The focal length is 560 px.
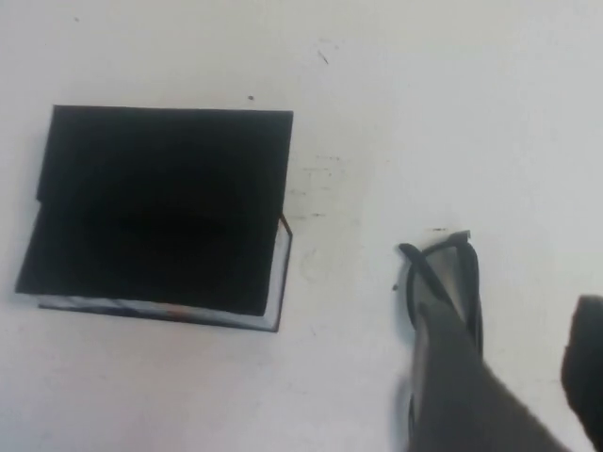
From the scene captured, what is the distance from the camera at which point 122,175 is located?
0.376 meters

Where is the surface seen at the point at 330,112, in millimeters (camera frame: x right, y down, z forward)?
(27, -87, 411)

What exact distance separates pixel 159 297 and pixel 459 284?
18.4cm

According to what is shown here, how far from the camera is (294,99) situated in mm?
421

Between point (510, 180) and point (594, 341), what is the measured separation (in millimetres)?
281

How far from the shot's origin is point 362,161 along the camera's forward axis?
1.294ft

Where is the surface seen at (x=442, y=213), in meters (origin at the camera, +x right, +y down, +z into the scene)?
(0.097, -0.013, 0.371)

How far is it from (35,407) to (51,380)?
0.018m

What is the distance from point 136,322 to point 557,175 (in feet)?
0.955

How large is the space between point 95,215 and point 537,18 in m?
0.336

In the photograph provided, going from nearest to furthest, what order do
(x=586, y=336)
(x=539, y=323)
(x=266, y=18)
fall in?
(x=586, y=336)
(x=539, y=323)
(x=266, y=18)

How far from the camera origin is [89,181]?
0.380 meters

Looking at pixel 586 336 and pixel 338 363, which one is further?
pixel 338 363

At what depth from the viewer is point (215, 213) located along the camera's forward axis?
1.160 ft

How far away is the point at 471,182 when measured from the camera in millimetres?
375

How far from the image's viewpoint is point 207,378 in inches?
14.13

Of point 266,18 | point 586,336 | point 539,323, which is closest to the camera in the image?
point 586,336

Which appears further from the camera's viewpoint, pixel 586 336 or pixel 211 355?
pixel 211 355

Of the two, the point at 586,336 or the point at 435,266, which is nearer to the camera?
the point at 586,336

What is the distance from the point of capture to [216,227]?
351 mm

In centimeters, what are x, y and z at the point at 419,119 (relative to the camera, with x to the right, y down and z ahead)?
(8.8, -7.9, 39.7)

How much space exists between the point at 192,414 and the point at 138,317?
75mm

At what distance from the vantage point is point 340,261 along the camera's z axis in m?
0.372
